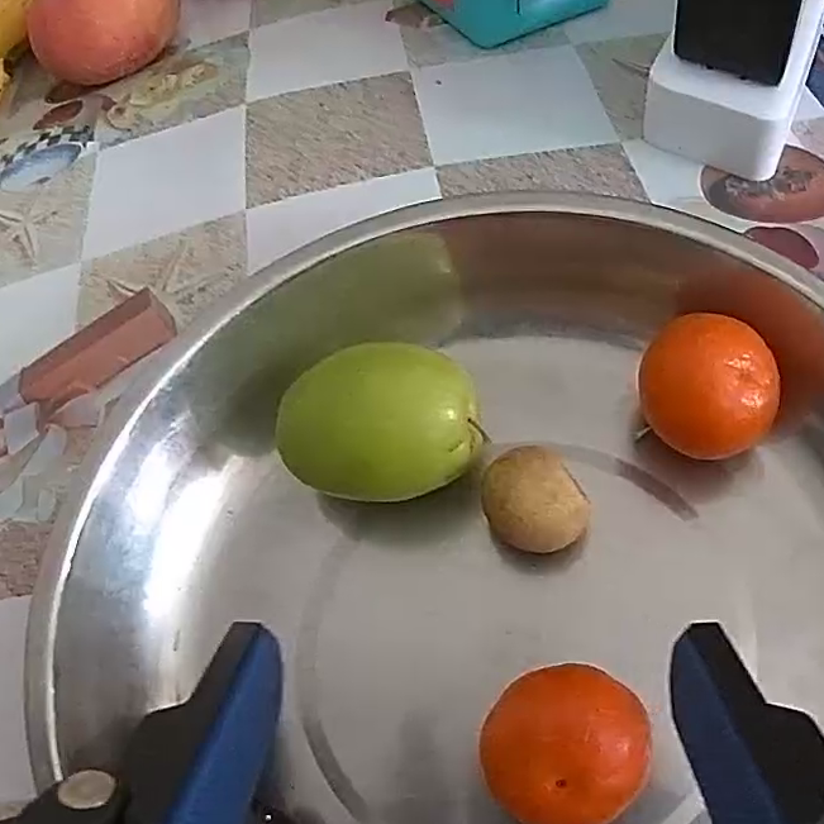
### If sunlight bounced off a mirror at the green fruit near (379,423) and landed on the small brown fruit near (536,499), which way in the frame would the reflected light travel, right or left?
Right.

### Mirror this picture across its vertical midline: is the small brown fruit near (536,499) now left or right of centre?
Left.

